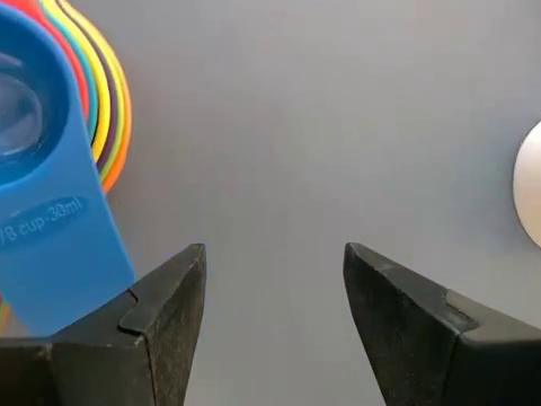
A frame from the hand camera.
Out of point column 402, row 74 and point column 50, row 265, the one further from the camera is point column 402, row 74.
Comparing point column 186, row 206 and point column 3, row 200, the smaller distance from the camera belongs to point column 3, row 200.
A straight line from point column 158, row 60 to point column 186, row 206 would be 73 mm long.
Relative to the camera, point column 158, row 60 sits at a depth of 178 mm.
